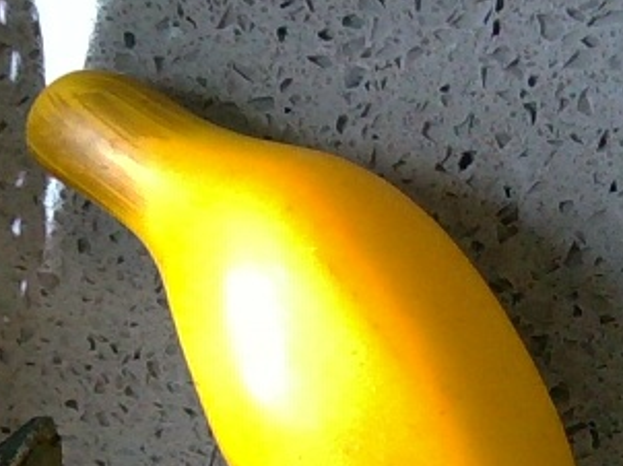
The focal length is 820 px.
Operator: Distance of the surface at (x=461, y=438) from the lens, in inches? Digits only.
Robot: 3.2
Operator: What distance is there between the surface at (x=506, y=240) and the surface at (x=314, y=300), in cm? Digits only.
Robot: 3.4
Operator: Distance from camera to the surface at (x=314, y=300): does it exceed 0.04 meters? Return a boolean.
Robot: True
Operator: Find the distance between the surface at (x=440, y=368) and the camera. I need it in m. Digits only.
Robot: 0.083
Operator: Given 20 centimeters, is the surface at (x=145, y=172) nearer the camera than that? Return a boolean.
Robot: True
